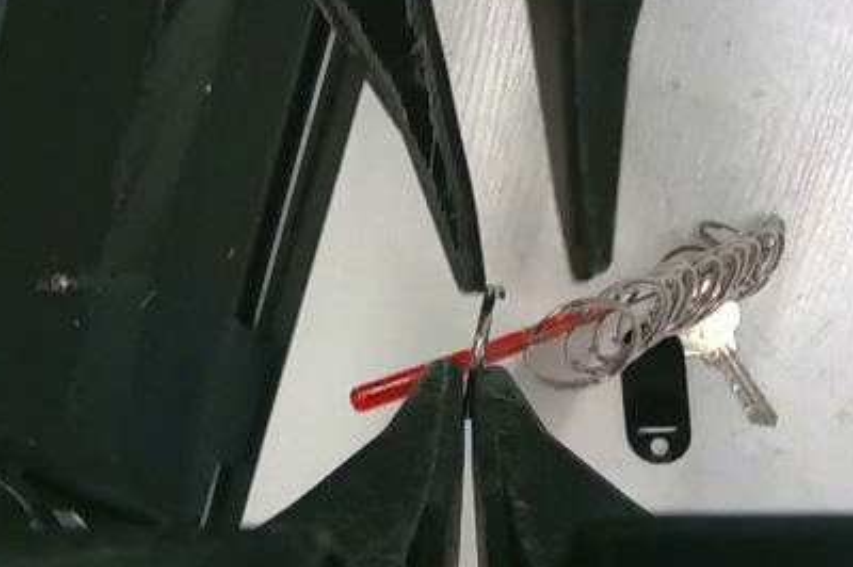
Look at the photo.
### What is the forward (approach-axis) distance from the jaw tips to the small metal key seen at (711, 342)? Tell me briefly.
The small metal key seen at (711, 342) is 3.3 inches ahead.

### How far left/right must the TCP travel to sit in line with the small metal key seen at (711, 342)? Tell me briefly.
For the small metal key seen at (711, 342): 3.1 inches to the right.

